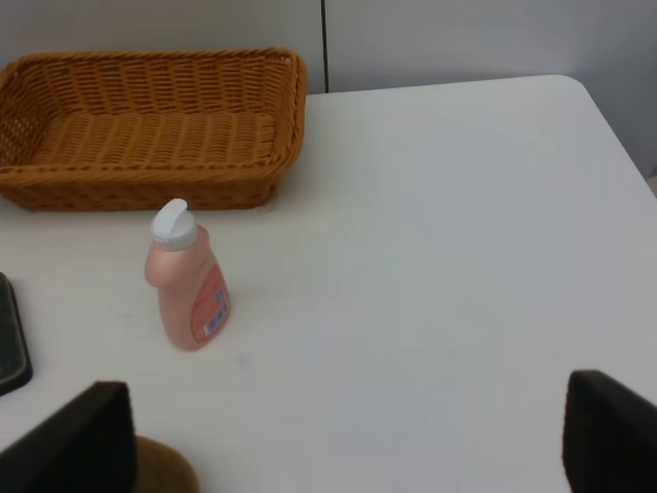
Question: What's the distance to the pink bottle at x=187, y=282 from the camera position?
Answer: Maybe 41.5 cm.

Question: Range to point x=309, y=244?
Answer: 52.8 cm from the camera.

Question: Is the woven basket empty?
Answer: Yes, the basket is empty.

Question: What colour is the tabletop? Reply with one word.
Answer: White

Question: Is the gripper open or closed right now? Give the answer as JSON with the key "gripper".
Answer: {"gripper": "open"}

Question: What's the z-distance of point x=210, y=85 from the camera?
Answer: 64.2 cm.

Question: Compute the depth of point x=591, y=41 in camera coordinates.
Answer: The camera is 66.7 cm from point x=591, y=41.

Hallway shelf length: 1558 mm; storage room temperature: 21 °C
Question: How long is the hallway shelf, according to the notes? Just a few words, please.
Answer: 1558 mm long

